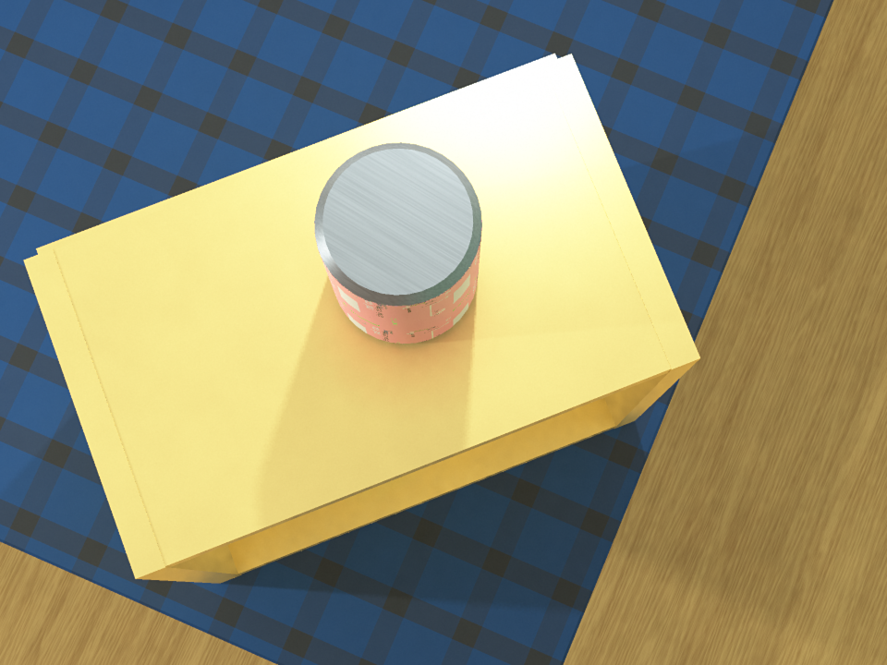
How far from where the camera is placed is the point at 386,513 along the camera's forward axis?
3.333 ft

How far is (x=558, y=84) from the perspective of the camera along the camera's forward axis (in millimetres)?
792

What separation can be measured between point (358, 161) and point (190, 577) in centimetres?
31.8

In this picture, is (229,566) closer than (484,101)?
No

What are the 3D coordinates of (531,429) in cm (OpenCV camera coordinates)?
(5.9, 6.5, 102.5)

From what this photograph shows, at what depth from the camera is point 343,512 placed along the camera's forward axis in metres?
1.016

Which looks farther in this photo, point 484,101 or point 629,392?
point 629,392

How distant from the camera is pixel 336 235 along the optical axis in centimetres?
66.7

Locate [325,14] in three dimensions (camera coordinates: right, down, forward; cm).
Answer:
(-8.4, -22.8, 109.2)

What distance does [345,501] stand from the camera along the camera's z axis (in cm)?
101.8

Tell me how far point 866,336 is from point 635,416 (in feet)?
3.254

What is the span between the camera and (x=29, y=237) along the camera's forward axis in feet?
3.495

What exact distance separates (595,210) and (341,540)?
13.86 inches

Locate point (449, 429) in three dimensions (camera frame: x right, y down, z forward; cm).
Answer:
(0.3, 4.9, 76.2)

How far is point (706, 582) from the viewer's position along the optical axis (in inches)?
72.93

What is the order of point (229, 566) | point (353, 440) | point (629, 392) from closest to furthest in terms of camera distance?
point (353, 440) < point (629, 392) < point (229, 566)

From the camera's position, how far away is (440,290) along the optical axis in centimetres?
66.5

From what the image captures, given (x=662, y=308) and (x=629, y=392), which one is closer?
(x=662, y=308)

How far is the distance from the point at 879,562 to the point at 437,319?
1.287 m

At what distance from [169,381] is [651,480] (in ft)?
3.887

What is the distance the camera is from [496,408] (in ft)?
2.507

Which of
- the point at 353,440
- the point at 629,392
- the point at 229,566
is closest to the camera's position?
the point at 353,440

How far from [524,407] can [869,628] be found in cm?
122.0
